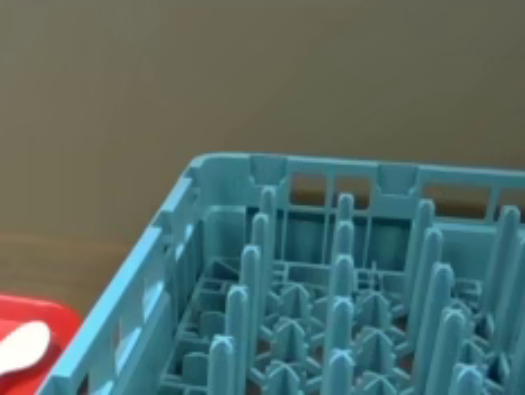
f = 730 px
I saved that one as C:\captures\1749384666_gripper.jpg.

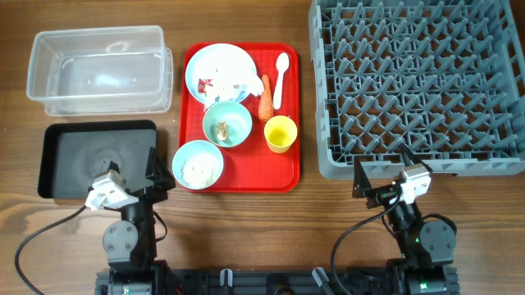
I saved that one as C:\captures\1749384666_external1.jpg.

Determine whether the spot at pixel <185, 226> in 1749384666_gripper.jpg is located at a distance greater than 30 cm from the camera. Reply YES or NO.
YES

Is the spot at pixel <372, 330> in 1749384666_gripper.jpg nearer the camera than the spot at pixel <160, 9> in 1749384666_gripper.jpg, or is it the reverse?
The spot at pixel <372, 330> in 1749384666_gripper.jpg

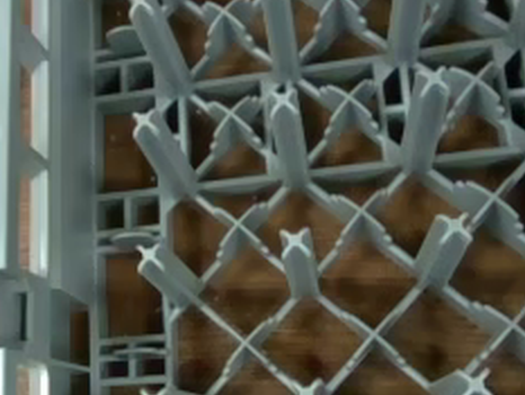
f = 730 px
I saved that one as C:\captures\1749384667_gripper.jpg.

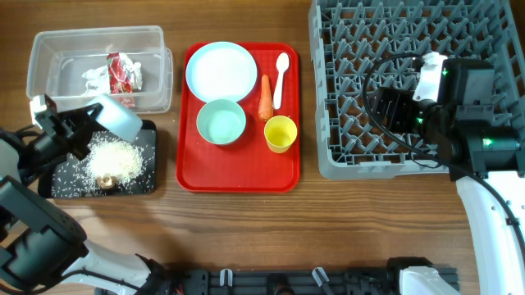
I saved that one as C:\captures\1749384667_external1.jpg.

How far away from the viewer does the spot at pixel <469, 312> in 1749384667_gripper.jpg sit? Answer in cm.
32.1 cm

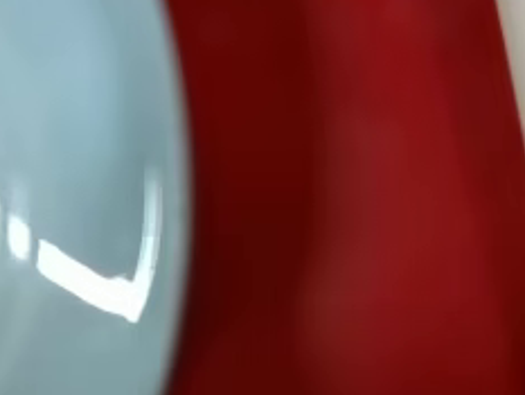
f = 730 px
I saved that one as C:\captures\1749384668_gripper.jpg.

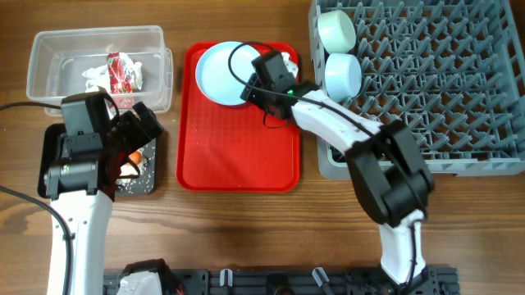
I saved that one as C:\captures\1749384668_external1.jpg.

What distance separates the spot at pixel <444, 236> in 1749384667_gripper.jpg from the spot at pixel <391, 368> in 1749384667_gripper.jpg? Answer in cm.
8.9 cm

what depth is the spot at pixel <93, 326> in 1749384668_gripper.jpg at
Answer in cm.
12.2 cm

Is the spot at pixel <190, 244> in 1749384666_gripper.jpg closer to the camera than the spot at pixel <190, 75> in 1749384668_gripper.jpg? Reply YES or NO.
NO

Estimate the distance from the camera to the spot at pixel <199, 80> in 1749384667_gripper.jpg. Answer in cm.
36.9 cm

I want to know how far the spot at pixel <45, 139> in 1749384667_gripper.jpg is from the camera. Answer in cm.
31.0 cm

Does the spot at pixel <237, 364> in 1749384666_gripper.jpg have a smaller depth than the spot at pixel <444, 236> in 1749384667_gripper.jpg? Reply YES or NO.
NO

